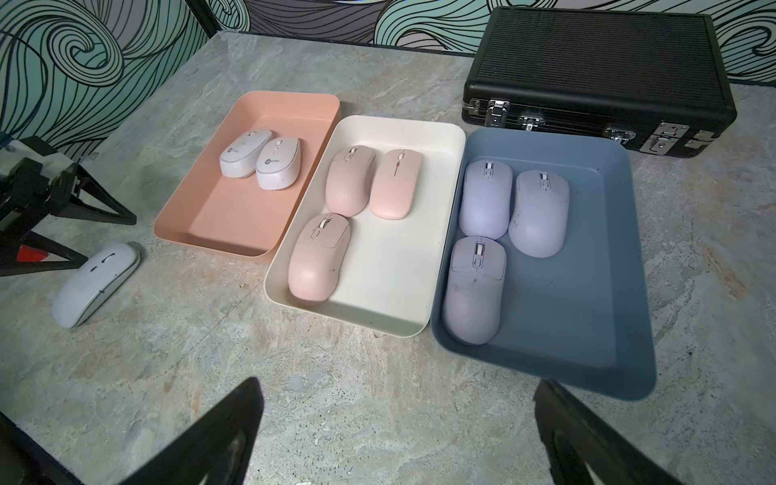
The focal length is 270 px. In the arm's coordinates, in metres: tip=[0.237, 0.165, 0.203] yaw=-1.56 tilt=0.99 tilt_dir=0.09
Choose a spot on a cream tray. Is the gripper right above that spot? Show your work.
Cream tray: at (378, 273)
Spot straight below the gripper: (419, 404)
Gap right in the image ≈ -0.044 m
Gap up in the image ≈ 0.130 m
Image right, in the arm's axes = (cos(yaw), sin(yaw)) = (cos(-1.56), sin(-1.56)) = (0.011, -1.000)
Image up, in the arm's axes = (-sin(yaw), cos(yaw)) = (1.000, 0.011)
Move = gap right × image right + gap up × image up = -0.044 × (0.011, -1.000) + 0.130 × (1.000, 0.011) = (0.130, 0.045) m
Goal = tip + move = (0.237, 0.165) + (0.130, 0.045) = (0.367, 0.210) m
Length of the move = √(0.130² + 0.045²) = 0.138 m
Lined up (within 0.02 m)? 0.138 ≥ 0.02, so no
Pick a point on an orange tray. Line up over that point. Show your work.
Orange tray: at (235, 218)
Spot straight below the gripper: (419, 404)
Gap right in the image ≈ -0.260 m
Gap up in the image ≈ 0.222 m
Image right, in the arm's axes = (cos(yaw), sin(yaw)) = (cos(-1.56), sin(-1.56)) = (0.011, -1.000)
Image up, in the arm's axes = (-sin(yaw), cos(yaw)) = (1.000, 0.011)
Move = gap right × image right + gap up × image up = -0.260 × (0.011, -1.000) + 0.222 × (1.000, 0.011) = (0.219, 0.262) m
Goal = tip + move = (0.237, 0.165) + (0.219, 0.262) = (0.456, 0.427) m
Length of the move = √(0.219² + 0.262²) = 0.341 m
Lined up before moving (within 0.02 m)? 0.341 ≥ 0.02, so no
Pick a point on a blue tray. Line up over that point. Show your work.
Blue tray: at (566, 315)
Spot straight below the gripper: (419, 404)
Gap right in the image ≈ 0.158 m
Gap up in the image ≈ 0.077 m
Image right, in the arm's axes = (cos(yaw), sin(yaw)) = (cos(-1.56), sin(-1.56)) = (0.011, -1.000)
Image up, in the arm's axes = (-sin(yaw), cos(yaw)) = (1.000, 0.011)
Move = gap right × image right + gap up × image up = 0.158 × (0.011, -1.000) + 0.077 × (1.000, 0.011) = (0.079, -0.157) m
Goal = tip + move = (0.237, 0.165) + (0.079, -0.157) = (0.316, 0.008) m
Length of the move = √(0.079² + (-0.157)²) = 0.176 m
Lined up before moving (within 0.02 m)? 0.176 ≥ 0.02, so no
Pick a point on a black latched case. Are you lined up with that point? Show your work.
Black latched case: at (595, 75)
Spot straight below the gripper: (419, 404)
Gap right in the image ≈ 0.248 m
Gap up in the image ≈ 0.351 m
Image right, in the arm's axes = (cos(yaw), sin(yaw)) = (cos(-1.56), sin(-1.56)) = (0.011, -1.000)
Image up, in the arm's axes = (-sin(yaw), cos(yaw)) = (1.000, 0.011)
Move = gap right × image right + gap up × image up = 0.248 × (0.011, -1.000) + 0.351 × (1.000, 0.011) = (0.354, -0.244) m
Goal = tip + move = (0.237, 0.165) + (0.354, -0.244) = (0.591, -0.079) m
Length of the move = √(0.354² + (-0.244)²) = 0.430 m
Lined up (within 0.02 m)? 0.430 ≥ 0.02, so no
